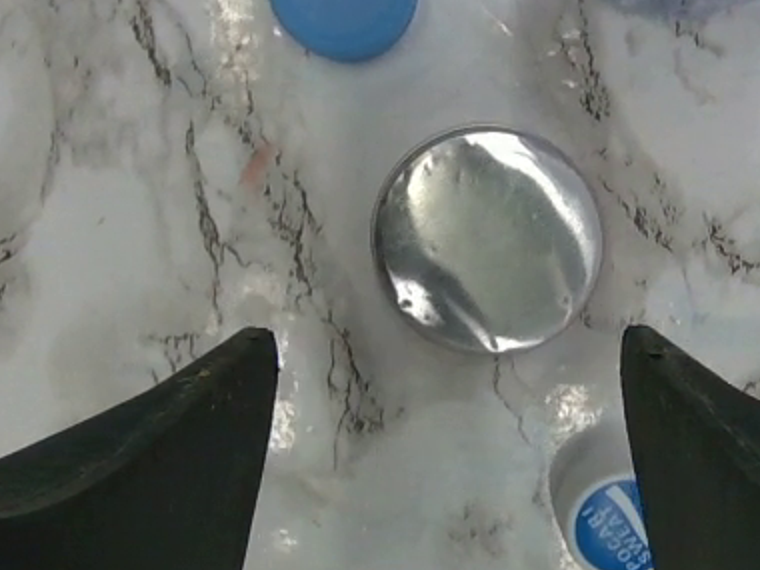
Operator: Filling the blank in 'the white-rimmed blue cap at [603, 517] is to the ___ of the round silver lid at [487, 241]', which word makes it false, right or left?
Robot: left
Operator: A person stands across from the camera looking straight at it. To that person, is the round silver lid at [487, 241] on the left or right side of the white-rimmed blue cap at [603, 517]?
Robot: right
Operator: In a coordinate system for this image where y increases upward, would the round silver lid at [487, 241] get a lower y value than the white-rimmed blue cap at [603, 517]?
Robot: no
Operator: If a gradient fades the image to black at its bottom edge, which of the white-rimmed blue cap at [603, 517] or the round silver lid at [487, 241] would be dimmed more?
Robot: the white-rimmed blue cap
